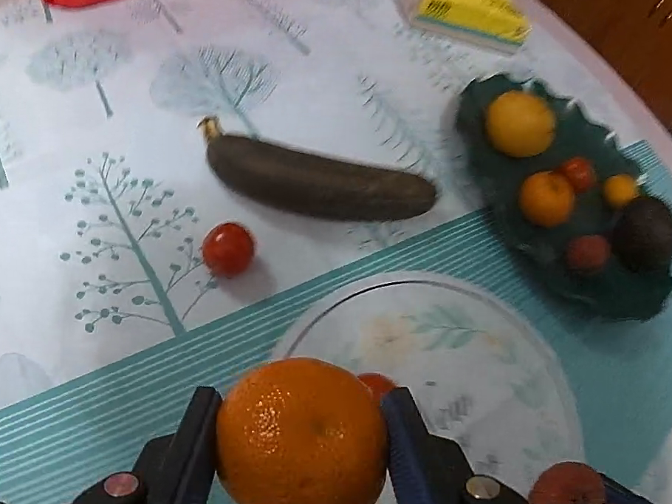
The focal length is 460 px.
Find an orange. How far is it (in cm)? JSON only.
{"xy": [299, 426], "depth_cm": 9.7}
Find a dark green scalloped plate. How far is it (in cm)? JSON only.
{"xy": [615, 293], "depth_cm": 27.3}
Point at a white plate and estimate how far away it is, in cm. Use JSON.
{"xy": [488, 386], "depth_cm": 23.3}
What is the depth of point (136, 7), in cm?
32.8
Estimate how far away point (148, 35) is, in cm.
31.0
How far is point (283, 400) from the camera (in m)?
0.10
